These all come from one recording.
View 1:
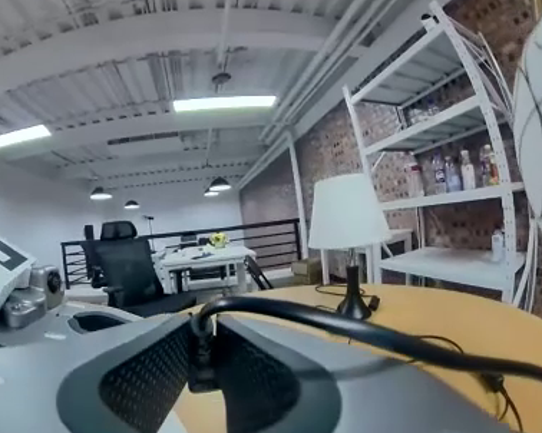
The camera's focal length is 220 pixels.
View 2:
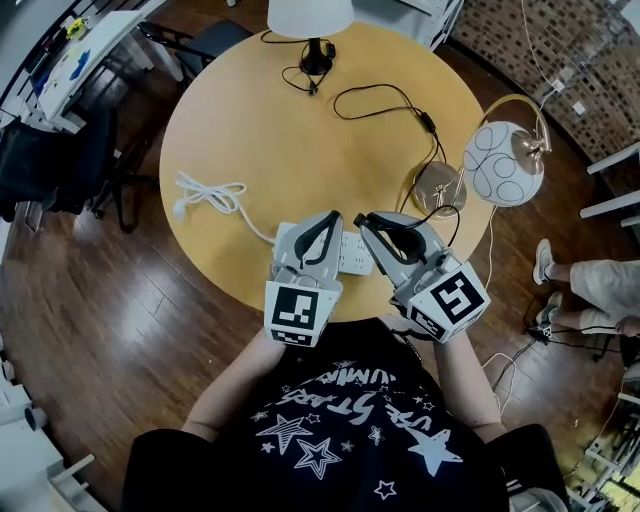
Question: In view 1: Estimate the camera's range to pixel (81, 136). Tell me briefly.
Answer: The photo places pixel (81, 136) at a depth of 2.28 meters.

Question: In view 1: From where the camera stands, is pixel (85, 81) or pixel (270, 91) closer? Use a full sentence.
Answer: Between pixel (85, 81) and pixel (270, 91), the one that comes first in depth is pixel (85, 81).

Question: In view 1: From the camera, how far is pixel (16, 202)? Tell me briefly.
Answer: From the lens, pixel (16, 202) is about 2.04 meters away.

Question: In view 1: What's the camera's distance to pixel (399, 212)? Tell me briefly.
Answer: Pixel (399, 212) has a depth from the camera of 1.97 meters.

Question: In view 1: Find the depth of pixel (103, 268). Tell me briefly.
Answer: The z-distance from the camera to pixel (103, 268) is 1.27 meters.

